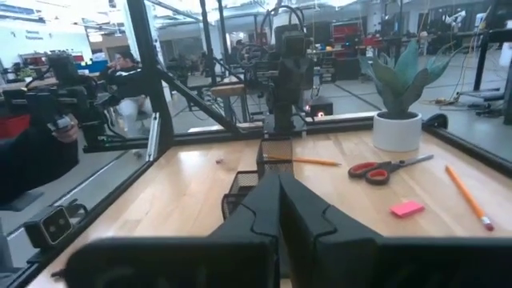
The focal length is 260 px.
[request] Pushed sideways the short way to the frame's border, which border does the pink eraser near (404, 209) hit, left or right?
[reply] right
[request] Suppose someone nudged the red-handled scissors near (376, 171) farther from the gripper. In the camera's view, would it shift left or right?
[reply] right
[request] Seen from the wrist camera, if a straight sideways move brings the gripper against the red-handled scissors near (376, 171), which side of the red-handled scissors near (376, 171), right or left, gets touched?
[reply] left
